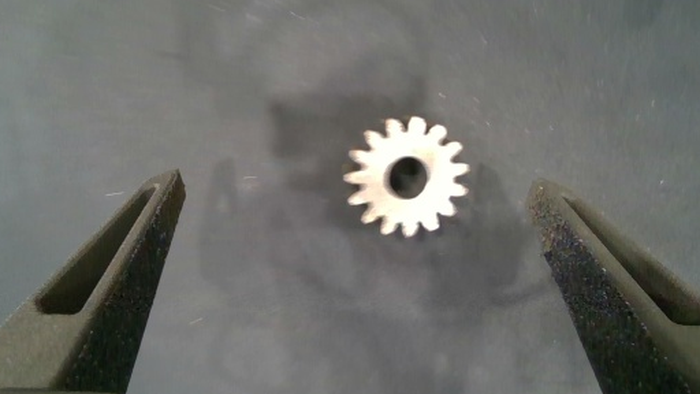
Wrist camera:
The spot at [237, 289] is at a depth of nineteen centimetres.
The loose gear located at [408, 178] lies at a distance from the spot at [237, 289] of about nine centimetres.
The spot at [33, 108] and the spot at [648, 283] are twenty-one centimetres apart.
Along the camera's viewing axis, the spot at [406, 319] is twenty centimetres out.
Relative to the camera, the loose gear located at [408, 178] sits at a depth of sixteen centimetres.
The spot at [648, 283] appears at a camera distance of nine centimetres.
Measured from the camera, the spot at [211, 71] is seventeen centimetres away.
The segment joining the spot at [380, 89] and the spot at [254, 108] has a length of five centimetres.
